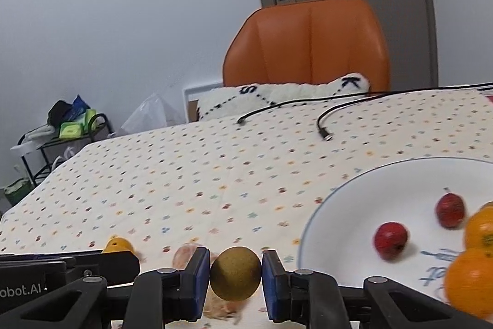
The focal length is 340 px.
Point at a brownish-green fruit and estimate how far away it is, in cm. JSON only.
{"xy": [235, 273], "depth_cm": 12.8}
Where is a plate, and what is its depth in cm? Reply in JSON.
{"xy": [343, 201], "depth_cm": 24.0}
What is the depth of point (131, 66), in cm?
177.7
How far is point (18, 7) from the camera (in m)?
1.632
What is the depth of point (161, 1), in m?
1.586
